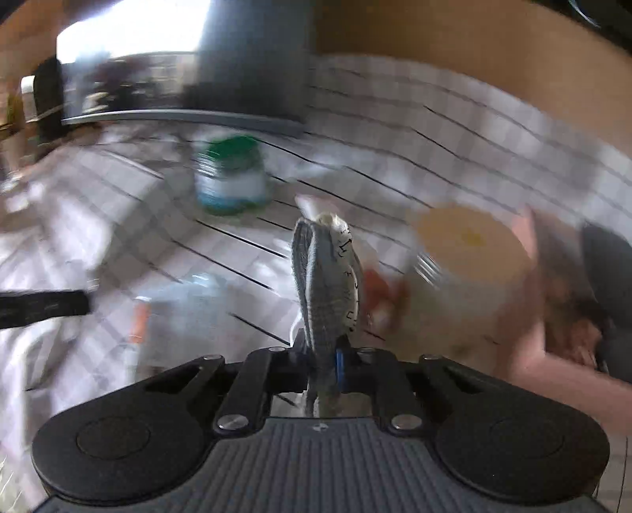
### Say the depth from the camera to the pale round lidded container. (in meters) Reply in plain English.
Looks like 0.136 m.

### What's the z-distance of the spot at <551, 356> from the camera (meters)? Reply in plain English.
Depth: 0.126 m.

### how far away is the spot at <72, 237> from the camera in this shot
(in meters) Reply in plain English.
Depth: 0.273 m.

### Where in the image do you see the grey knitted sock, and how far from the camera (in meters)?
<326, 284>, 0.102 m

